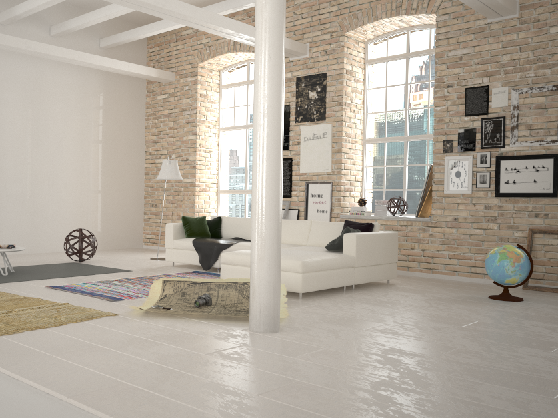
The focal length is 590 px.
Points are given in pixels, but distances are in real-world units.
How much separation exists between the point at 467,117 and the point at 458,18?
4.54ft

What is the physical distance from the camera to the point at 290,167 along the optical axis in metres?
10.3

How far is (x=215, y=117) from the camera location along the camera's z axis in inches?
475

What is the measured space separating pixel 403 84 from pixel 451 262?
2.99 metres

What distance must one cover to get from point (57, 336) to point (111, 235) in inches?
313

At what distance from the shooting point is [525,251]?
697 cm

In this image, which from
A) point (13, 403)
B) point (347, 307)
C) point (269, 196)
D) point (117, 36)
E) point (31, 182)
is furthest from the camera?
point (117, 36)

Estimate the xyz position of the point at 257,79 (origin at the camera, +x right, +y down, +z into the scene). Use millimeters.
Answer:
(-174, -1009, 4662)

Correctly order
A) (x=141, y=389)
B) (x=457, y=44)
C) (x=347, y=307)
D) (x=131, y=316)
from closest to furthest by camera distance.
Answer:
(x=141, y=389), (x=131, y=316), (x=347, y=307), (x=457, y=44)

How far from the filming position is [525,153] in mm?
8206

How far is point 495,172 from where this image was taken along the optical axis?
841 centimetres

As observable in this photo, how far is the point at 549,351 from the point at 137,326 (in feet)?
9.83

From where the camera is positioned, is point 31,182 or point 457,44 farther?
point 31,182

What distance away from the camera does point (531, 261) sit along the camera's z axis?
6.93 meters

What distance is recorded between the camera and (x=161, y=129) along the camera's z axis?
12.2 metres

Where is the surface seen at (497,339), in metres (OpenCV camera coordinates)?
(1.63, 1.00, 4.88)

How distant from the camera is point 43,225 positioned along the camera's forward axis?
1057 cm

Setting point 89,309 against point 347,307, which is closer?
point 89,309

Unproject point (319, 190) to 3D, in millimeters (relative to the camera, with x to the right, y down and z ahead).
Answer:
(641, -310, 9967)

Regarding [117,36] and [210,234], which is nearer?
[210,234]

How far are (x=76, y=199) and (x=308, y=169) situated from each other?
4.55 meters

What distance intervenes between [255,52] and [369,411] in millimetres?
2831

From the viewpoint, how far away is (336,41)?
9.80 metres
